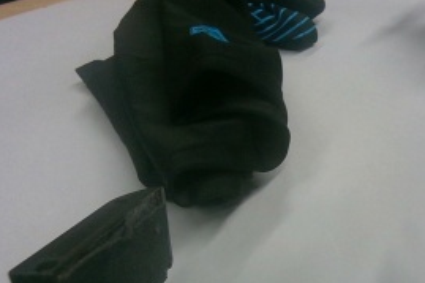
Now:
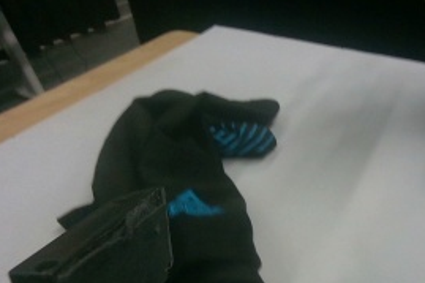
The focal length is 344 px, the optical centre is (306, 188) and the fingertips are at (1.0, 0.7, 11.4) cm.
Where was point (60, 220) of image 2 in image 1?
[79, 70]
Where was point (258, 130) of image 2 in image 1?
[298, 16]
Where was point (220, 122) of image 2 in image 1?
[259, 1]
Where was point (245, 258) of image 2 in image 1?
[272, 99]
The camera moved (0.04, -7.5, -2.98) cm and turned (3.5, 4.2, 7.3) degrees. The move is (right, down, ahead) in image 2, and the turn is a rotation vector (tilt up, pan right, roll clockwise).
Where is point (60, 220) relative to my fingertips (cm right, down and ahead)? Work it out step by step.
Match in image 1: (79, 70)
Lens distortion: small
With the camera's turn undone = (79, 70) rotated by (-3.5, -4.2, -7.3) degrees = (33, 120)
Parallax in y = 120 - 220 = -100 px
Pixels from centre = 120 - 188 = -68 px
Depth = (focal length × move down - pixels from centre × move ahead) / parallax = (344 × (-7.5) - (-68) × (-2.98)) / (-100) = (-2580 - 202.64) / (-100) = -2782.64 / (-100) = 27.8 cm
Right of the camera ≈ -20.1 cm
Down from the camera ≈ 2.6 cm
From the fingertips = (right, down, depth) - fingertips = (-20.1, 2.6, 27.8) - (1.0, 0.7, 11.4) = (-21.1, 1.9, 16.4) cm
Would the fingertips close on that exact spot? no
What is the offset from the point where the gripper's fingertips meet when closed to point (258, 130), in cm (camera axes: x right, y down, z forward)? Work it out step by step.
Match in image 1: (298, 16)
Lens distortion: small
With the camera's turn undone = (298, 16) rotated by (-3.5, -4.2, -7.3) degrees = (253, 44)
Parallax in y = 44 - 130 = -86 px
Pixels from centre = 44 - 188 = -144 px
Depth = (focal length × move down - pixels from centre × move ahead) / parallax = (344 × (-7.5) - (-144) × (-2.98)) / (-86) = (-2580 - 429.12) / (-86) = -3009.12 / (-86) = 35.0 cm
Right of the camera = (x - centre x) × depth / focal length = (258 - 306) × 35.0 / 344 = -4.9 cm
Down from the camera = (y - centre y) × depth / focal length = (130 - 188) × 35.0 / 344 = -5.9 cm
From the fingertips = (right, down, depth) - fingertips = (-4.9, -5.9, 35.0) - (1.0, 0.7, 11.4) = (-5.9, -6.6, 23.6) cm
Would the fingertips close on that exact spot? no
